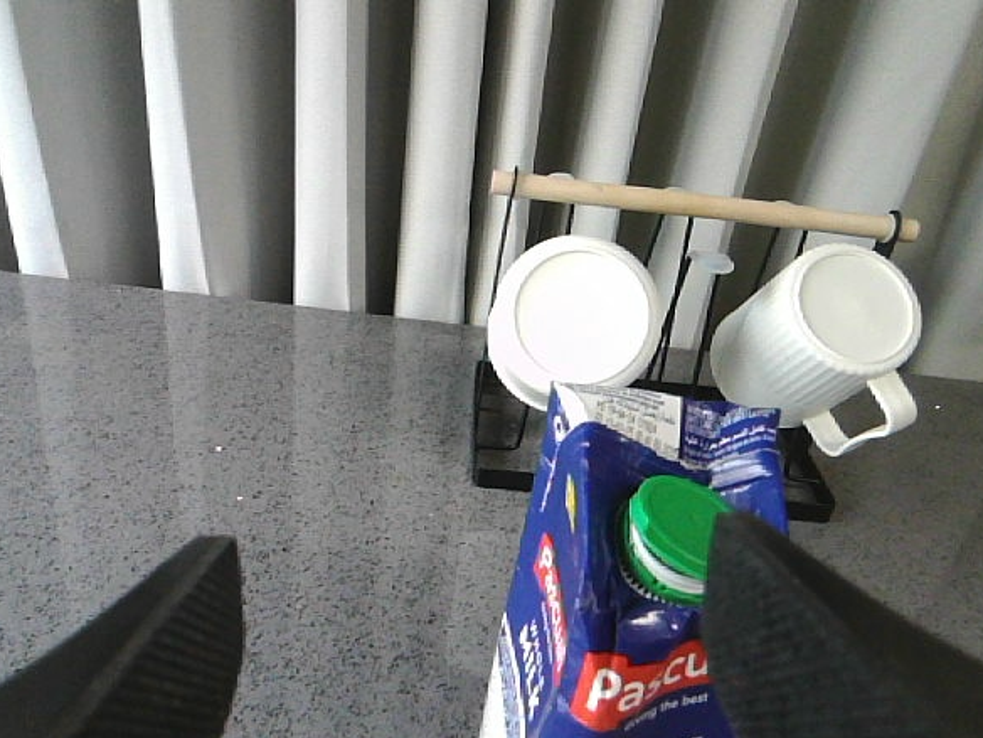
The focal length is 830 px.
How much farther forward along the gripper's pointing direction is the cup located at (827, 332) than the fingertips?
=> approximately 30.3 cm
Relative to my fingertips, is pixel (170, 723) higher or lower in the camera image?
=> lower
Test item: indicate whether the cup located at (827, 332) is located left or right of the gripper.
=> right
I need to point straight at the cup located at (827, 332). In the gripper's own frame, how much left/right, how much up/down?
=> 17.4 cm right, then 5.9 cm down
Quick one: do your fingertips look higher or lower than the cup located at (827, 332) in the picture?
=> lower
